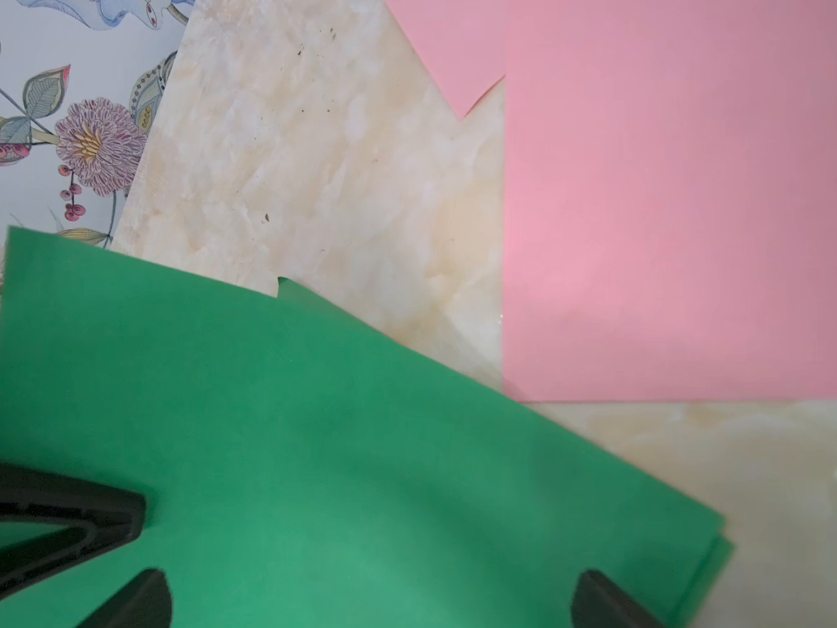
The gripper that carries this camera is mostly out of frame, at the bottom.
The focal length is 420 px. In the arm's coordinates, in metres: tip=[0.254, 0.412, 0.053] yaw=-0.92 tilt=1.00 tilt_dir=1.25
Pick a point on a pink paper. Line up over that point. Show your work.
Pink paper: pixel (453, 29)
Going straight down, the gripper lands at: (457, 581)
Offset right in the image ~ 0.012 m
Offset up in the image ~ 0.188 m
Image right, in the arm's axes = (cos(yaw), sin(yaw)) = (cos(-0.92), sin(-0.92)) = (0.606, -0.796)
Image up, in the arm's axes = (-sin(yaw), cos(yaw)) = (0.796, 0.606)
Move = offset right * image right + offset up * image up = 0.012 * (0.606, -0.796) + 0.188 * (0.796, 0.606) = (0.157, 0.104) m
New position = tip + move = (0.254, 0.412) + (0.157, 0.104) = (0.411, 0.516) m
Length of the move = sqrt(0.157**2 + 0.104**2) = 0.188 m
Lined up to begin with (within 0.02 m)? 0.188 >= 0.02, so no
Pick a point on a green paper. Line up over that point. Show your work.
Green paper: pixel (382, 521)
Going straight down, the gripper lands at: (457, 581)
Offset right in the image ~ -0.024 m
Offset up in the image ~ 0.015 m
Image right, in the arm's axes = (cos(yaw), sin(yaw)) = (cos(-0.92), sin(-0.92)) = (0.606, -0.796)
Image up, in the arm's axes = (-sin(yaw), cos(yaw)) = (0.796, 0.606)
Move = offset right * image right + offset up * image up = -0.024 * (0.606, -0.796) + 0.015 * (0.796, 0.606) = (-0.003, 0.028) m
New position = tip + move = (0.254, 0.412) + (-0.003, 0.028) = (0.251, 0.440) m
Length of the move = sqrt((-0.003)**2 + 0.028**2) = 0.028 m
Lined up to begin with (within 0.02 m)? 0.028 >= 0.02, so no
